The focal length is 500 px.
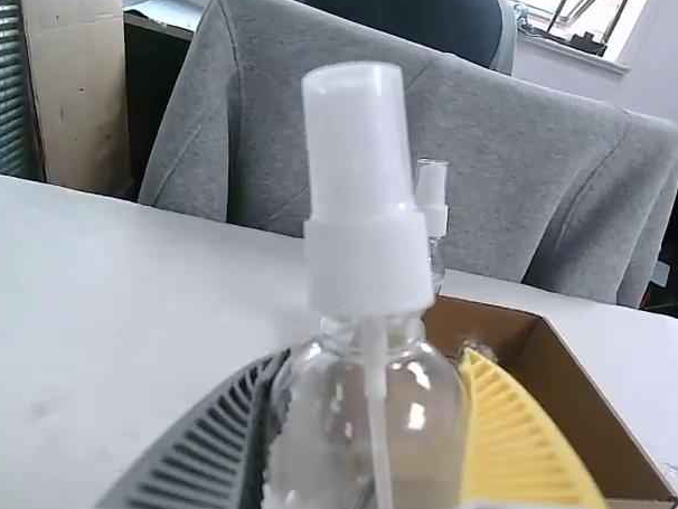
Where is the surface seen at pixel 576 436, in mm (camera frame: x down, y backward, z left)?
(124, -342, -162)

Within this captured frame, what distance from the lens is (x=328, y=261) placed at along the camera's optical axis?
93 millimetres

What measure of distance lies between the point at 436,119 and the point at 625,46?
2786mm

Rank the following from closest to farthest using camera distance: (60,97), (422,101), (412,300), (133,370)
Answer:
(412,300) → (133,370) → (422,101) → (60,97)

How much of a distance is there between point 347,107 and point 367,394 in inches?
2.07

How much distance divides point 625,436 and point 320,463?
27.8 cm

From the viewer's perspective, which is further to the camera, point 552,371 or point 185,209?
point 185,209

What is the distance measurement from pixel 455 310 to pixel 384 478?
1.110ft

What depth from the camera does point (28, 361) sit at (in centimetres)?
32.4

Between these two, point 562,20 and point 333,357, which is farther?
point 562,20

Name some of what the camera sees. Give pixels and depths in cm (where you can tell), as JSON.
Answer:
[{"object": "clear bottle", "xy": [363, 426]}, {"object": "grey chair", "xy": [525, 179], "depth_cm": 55.2}]

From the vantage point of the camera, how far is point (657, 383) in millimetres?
461

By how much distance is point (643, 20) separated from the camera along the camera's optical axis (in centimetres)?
262.4

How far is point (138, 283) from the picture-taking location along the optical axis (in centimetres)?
42.5

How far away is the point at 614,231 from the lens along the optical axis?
60.0 cm

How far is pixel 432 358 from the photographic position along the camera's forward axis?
0.105 metres

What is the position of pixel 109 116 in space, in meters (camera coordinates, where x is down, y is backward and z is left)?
(-0.401, -1.494, 0.670)

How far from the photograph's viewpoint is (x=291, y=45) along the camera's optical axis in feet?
1.628
